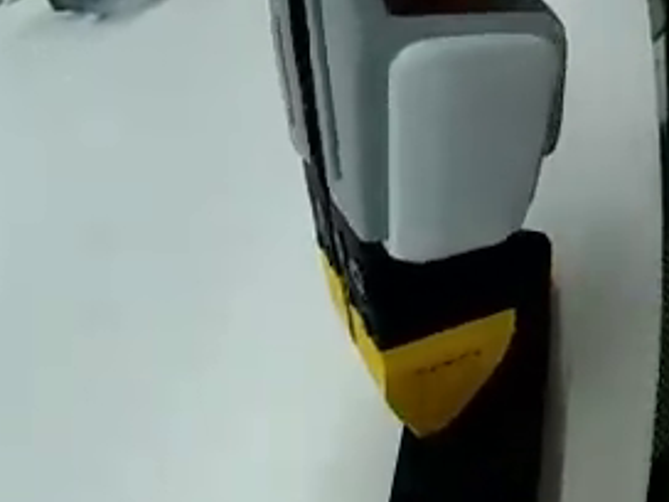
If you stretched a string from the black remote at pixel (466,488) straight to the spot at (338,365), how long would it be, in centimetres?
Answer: about 5.8 cm
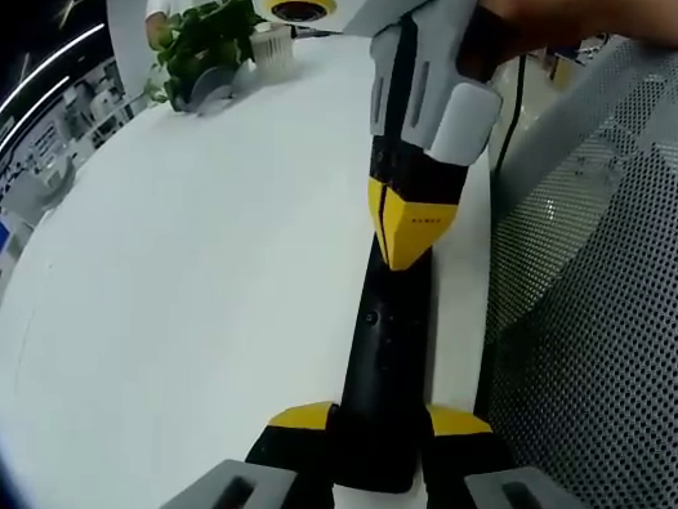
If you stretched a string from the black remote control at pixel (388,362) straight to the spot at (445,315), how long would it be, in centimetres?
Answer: about 4.5 cm
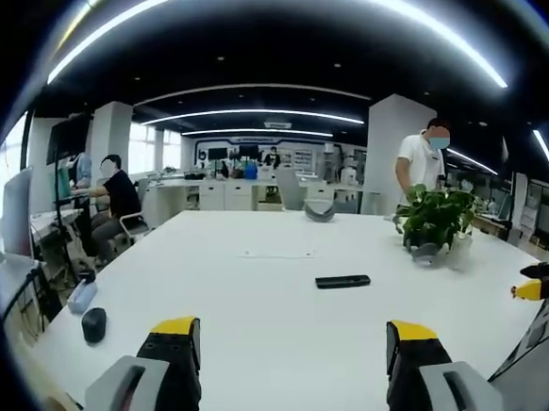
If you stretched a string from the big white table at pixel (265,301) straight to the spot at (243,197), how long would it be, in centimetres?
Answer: about 233.3 cm
